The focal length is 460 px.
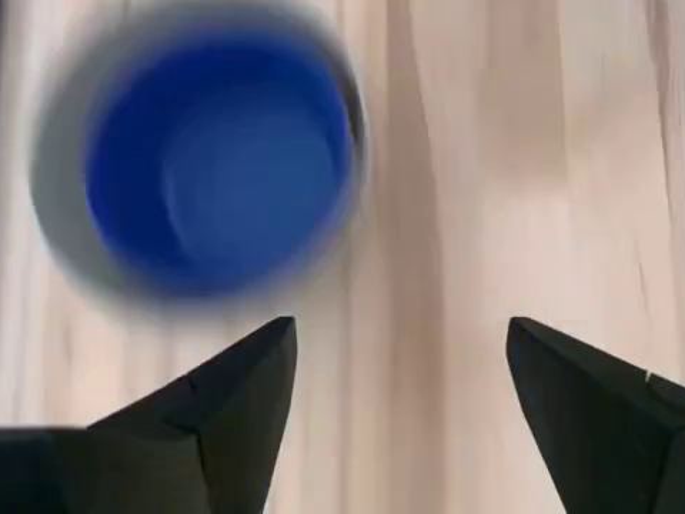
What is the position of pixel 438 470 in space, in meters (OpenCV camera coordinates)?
(0.048, 0.106, 0.226)

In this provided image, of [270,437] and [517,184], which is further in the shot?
[517,184]

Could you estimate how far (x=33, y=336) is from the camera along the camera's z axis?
0.925 feet

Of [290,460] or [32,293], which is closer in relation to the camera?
[290,460]

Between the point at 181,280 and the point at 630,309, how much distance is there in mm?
217

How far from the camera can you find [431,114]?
0.256 metres

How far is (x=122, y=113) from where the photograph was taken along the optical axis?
0.793 ft

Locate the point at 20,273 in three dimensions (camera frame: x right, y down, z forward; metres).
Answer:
(-0.198, 0.010, 0.291)

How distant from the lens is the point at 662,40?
0.237 m

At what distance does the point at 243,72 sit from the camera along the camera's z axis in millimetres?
240

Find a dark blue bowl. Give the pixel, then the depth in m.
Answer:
(219, 163), 0.252 m

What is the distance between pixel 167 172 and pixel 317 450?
0.551 feet

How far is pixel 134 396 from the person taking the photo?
0.263 m

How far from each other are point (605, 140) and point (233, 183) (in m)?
0.198

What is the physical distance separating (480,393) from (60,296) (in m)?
0.249

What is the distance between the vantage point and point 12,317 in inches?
11.30

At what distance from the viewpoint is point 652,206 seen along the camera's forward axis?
0.741 feet

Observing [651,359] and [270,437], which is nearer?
[270,437]
